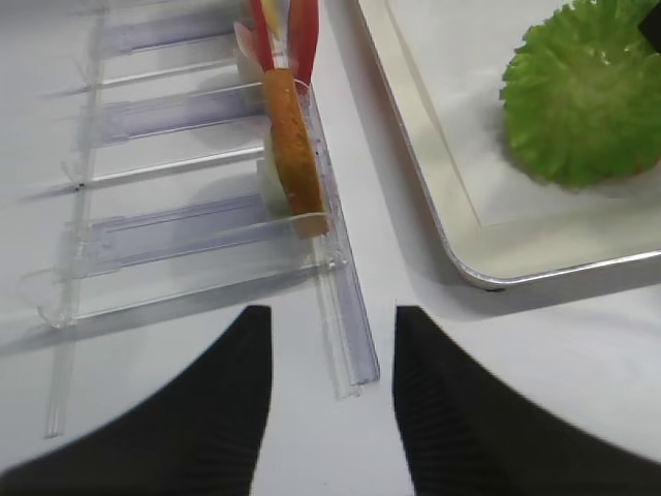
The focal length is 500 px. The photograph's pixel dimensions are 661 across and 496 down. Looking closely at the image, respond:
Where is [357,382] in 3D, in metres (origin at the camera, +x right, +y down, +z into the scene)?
(0.016, 0.095, 0.305)

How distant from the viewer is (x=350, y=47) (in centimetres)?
47.5

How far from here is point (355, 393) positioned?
301 mm

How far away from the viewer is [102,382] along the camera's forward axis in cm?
31.6

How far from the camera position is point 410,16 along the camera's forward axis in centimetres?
48.8

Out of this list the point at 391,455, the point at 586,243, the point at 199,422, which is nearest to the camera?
the point at 199,422

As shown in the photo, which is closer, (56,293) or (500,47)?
(56,293)

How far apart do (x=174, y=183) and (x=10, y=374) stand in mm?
169

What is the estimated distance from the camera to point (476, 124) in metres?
0.408

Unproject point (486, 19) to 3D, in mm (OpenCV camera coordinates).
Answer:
(147, -195, 483)

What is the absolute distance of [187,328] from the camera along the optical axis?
33.2cm

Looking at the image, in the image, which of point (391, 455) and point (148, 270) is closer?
point (391, 455)

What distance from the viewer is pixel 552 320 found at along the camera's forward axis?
319 millimetres

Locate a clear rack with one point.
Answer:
(349, 341)

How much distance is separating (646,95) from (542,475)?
14.09 inches

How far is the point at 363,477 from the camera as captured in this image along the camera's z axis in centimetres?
27.6

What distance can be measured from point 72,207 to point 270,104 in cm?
20.5

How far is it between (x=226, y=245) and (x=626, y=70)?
302 mm
